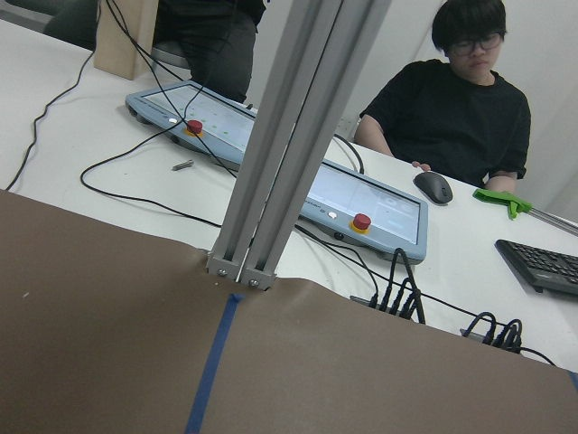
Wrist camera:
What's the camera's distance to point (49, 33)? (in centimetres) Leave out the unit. 112.9
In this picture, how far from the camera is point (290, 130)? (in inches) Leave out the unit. 13.0
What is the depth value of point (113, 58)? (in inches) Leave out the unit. 37.1
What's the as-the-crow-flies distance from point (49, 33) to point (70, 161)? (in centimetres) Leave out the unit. 68.9
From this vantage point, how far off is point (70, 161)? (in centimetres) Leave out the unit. 66.6
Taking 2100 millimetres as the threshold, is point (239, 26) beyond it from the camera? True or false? False
